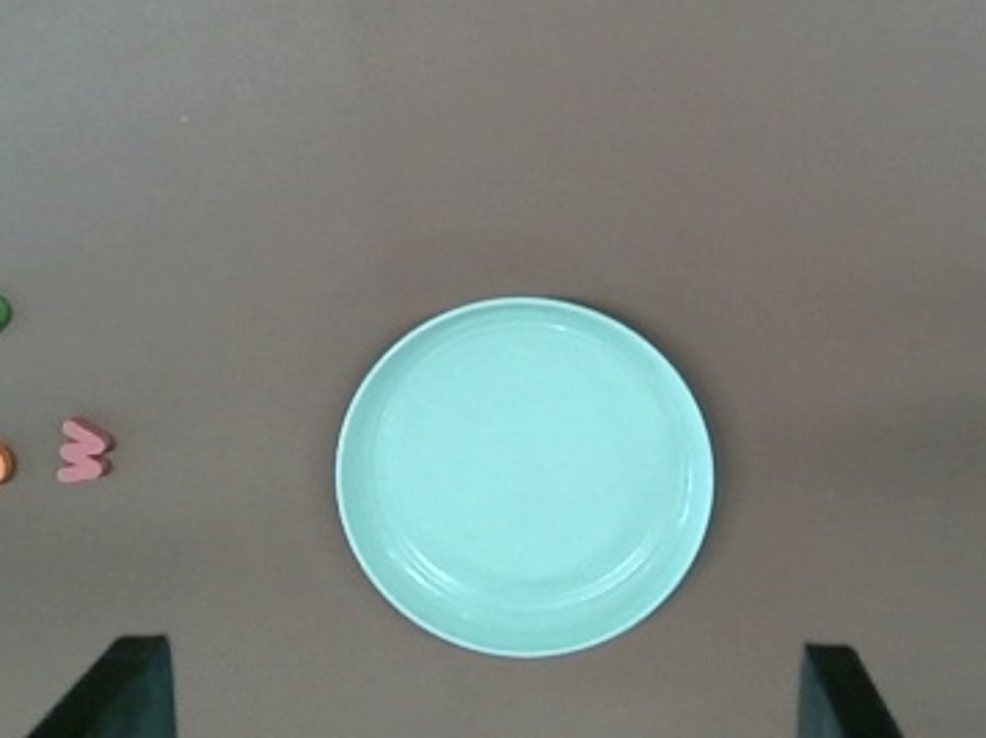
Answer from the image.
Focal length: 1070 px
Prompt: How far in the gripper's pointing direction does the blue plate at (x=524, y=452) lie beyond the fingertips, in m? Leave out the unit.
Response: 0.404

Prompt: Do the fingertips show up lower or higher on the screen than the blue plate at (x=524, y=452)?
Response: lower

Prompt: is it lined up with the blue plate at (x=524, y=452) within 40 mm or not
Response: nope

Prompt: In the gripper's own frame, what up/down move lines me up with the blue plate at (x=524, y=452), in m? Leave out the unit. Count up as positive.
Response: -0.080

